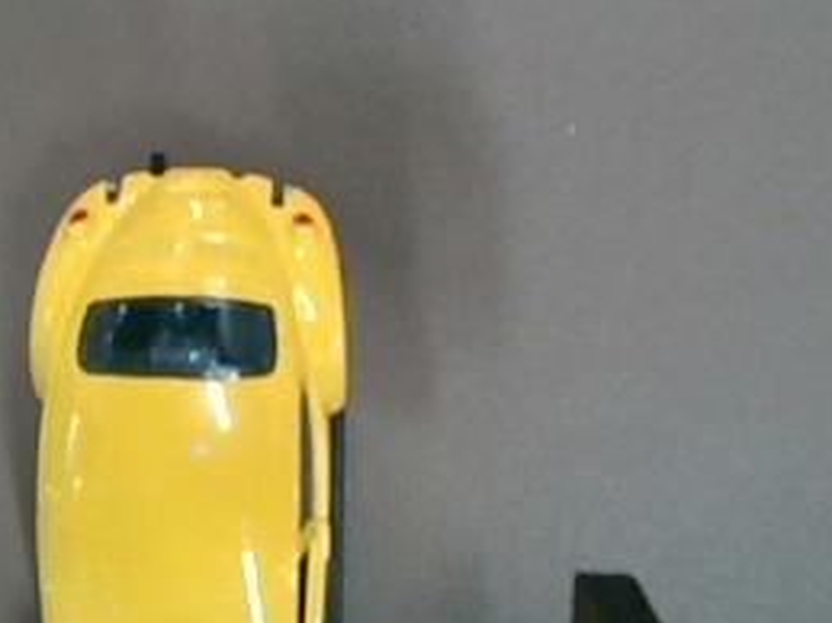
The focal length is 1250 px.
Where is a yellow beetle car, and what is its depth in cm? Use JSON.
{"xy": [187, 342], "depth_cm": 17.0}
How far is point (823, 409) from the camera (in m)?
0.195
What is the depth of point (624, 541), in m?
0.196
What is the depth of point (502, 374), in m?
0.195
